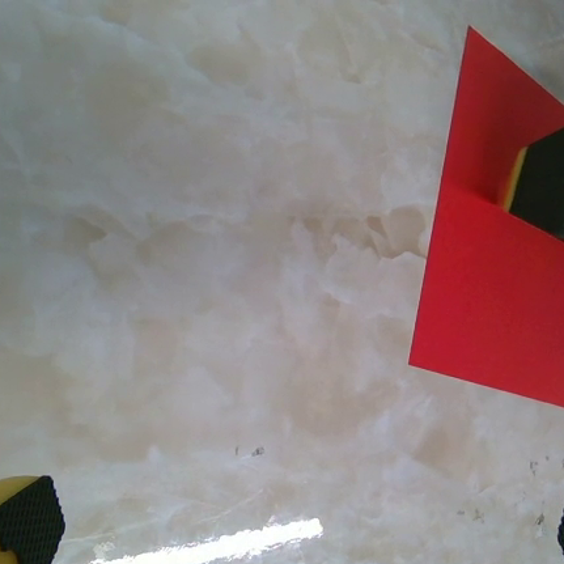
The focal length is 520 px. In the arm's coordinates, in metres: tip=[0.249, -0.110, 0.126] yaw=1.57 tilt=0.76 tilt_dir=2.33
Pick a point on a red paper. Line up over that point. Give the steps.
Red paper: at (517, 308)
Where the gripper would land: (131, 421)
Offset right in the picture: about 0.230 m
Offset up in the picture: about 0.051 m
Picture right, in the arm's axes = (cos(yaw), sin(yaw)) = (cos(1.57), sin(1.57)) = (0.001, 1.000)
Picture up, in the arm's axes = (-sin(yaw), cos(yaw)) = (-1.000, 0.001)
Move = offset right * picture right + offset up * picture up = 0.230 * (0.001, 1.000) + 0.051 * (-1.000, 0.001) = (-0.051, 0.230) m
Goal = tip + move = (0.249, -0.110) + (-0.051, 0.230) = (0.198, 0.120) m
Distance to move = sqrt((-0.051)^2 + 0.230^2) = 0.236 m
Already lined up (within 0.02 m)? 0.236 >= 0.02, so no
